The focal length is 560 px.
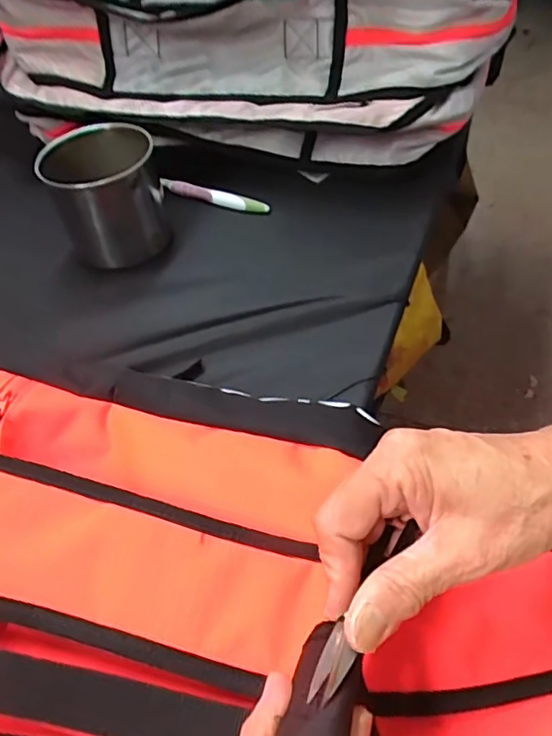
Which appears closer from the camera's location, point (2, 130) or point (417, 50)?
point (417, 50)

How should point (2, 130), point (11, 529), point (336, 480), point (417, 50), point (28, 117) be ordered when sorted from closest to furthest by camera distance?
point (11, 529) → point (336, 480) → point (417, 50) → point (28, 117) → point (2, 130)

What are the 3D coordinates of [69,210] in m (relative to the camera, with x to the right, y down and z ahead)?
(-0.183, -0.139, 0.496)

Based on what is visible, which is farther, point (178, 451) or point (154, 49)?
point (154, 49)

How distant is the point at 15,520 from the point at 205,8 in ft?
1.634

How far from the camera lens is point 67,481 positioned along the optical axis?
31.6 cm

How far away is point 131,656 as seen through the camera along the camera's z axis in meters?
0.268

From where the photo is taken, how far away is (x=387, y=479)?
0.743 feet

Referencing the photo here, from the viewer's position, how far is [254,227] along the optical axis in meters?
0.558

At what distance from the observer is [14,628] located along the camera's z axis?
0.269 meters

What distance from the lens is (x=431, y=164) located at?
0.575 meters

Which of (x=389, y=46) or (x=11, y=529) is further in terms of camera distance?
(x=389, y=46)

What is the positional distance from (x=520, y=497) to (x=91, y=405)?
0.274 meters

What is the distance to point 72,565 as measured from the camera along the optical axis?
29.0 centimetres

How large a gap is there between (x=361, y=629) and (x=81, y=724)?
13.8 cm

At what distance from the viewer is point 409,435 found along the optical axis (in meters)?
0.232

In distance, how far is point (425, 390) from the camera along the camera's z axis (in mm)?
1262

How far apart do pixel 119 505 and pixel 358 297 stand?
0.866 feet

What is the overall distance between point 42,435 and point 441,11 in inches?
18.71

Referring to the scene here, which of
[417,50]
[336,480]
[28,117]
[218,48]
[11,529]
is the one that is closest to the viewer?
[11,529]

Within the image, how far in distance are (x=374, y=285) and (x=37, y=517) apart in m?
0.323

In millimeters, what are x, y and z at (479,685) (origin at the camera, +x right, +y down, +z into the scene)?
(102, 159, 280)

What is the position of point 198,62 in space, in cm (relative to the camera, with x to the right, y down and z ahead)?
(-8.0, -31.5, 57.6)
